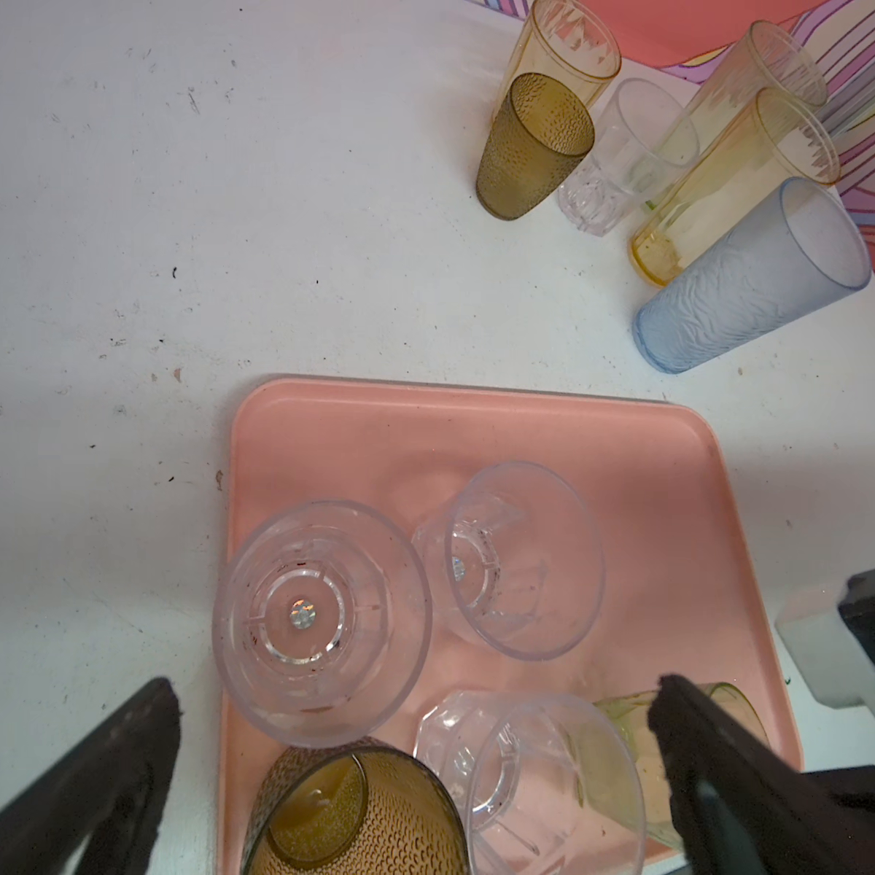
Is the short brown-amber dimpled tumbler at (539, 144) small enough across to fit a 10 cm opening?
1. No 2. Yes
2
Can you measure the salmon-pink tray at (384, 445) to the amber tumbler at (355, 809)?
1. 74.4 cm 2. 36.5 cm 3. 17.9 cm
3
